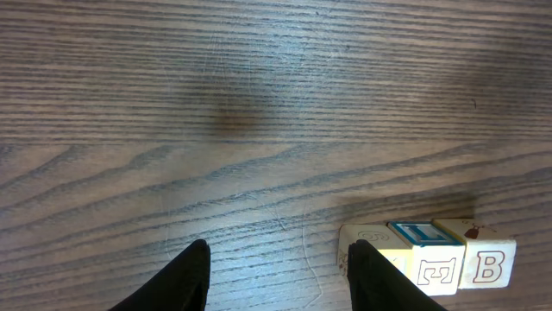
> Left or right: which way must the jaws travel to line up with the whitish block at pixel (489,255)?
right
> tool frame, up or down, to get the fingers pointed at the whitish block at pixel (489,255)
down
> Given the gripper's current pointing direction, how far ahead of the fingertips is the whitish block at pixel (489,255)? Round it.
about 4 centimetres
